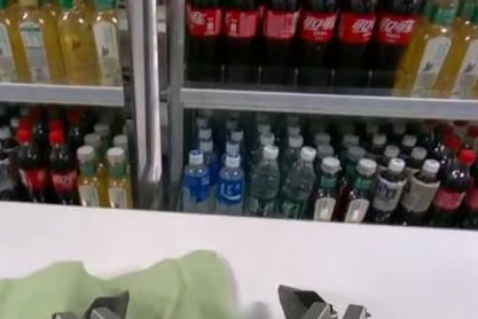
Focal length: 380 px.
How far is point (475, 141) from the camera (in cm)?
85.5
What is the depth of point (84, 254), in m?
0.252
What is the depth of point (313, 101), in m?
0.747
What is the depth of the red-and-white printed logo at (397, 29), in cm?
70.6
